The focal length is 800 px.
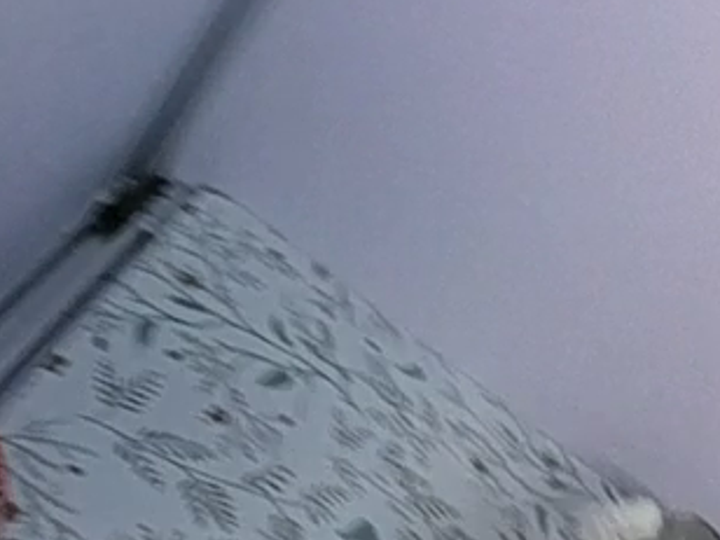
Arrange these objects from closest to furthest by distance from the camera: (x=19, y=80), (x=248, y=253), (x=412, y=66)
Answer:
(x=19, y=80)
(x=412, y=66)
(x=248, y=253)

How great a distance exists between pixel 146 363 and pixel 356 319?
0.198m

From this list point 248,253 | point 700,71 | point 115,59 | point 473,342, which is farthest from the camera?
point 473,342

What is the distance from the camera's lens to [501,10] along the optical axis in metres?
0.504

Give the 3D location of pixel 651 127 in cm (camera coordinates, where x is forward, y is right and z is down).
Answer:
(51.9, 20.2, -9.5)

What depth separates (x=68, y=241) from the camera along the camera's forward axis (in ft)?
1.728

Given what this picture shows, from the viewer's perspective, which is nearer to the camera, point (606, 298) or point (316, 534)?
point (316, 534)

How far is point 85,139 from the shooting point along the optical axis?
1.492 ft

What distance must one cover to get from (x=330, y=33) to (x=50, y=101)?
241mm

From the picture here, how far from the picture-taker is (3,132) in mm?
327

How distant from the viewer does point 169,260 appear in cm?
53.8

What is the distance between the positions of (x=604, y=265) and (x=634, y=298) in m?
0.038

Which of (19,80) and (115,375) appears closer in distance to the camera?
(19,80)

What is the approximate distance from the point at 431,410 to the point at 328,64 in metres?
0.271

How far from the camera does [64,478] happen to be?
0.388 metres

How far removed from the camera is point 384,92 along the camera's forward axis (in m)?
0.555

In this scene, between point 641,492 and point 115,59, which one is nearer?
point 115,59

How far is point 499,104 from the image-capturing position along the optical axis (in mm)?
539

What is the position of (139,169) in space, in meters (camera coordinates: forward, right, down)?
(0.610, -0.175, -0.079)

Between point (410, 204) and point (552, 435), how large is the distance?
0.249 meters

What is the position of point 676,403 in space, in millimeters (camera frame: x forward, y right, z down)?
(630, 266, 113)

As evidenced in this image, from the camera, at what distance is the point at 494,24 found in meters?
0.510

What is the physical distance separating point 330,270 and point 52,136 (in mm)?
292
